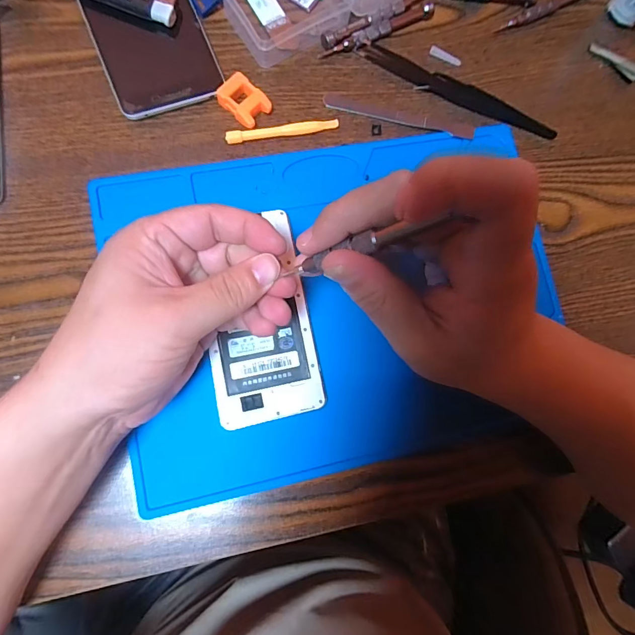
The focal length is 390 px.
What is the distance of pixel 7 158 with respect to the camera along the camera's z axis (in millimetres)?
268

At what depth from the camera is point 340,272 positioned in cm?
15.9

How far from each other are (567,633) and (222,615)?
38.9 centimetres

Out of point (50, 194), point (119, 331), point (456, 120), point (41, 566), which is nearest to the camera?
point (119, 331)

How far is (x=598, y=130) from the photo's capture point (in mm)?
331

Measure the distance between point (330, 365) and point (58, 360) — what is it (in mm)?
160

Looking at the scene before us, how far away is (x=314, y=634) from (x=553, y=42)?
0.52m

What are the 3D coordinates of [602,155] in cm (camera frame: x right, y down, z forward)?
(23.9, -13.6, 32.9)

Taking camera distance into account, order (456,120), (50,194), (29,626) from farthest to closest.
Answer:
(29,626) → (456,120) → (50,194)

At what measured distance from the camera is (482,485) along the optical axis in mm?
282

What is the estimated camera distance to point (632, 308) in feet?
1.03

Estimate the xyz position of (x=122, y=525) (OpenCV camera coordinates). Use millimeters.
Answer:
(-123, 131, 247)

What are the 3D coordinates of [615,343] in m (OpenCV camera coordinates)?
(0.234, 0.021, 0.308)

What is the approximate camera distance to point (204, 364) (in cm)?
26.1

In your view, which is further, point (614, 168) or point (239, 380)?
point (614, 168)

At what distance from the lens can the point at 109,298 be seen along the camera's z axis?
0.575ft

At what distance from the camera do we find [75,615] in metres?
0.46

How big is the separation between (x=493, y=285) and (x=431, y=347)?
0.04 metres

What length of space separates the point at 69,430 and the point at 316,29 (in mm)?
324

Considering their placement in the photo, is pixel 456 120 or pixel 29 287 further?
pixel 456 120

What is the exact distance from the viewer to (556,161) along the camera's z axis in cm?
32.1

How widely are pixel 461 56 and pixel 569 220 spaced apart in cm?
16.1

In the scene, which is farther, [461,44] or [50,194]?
[461,44]
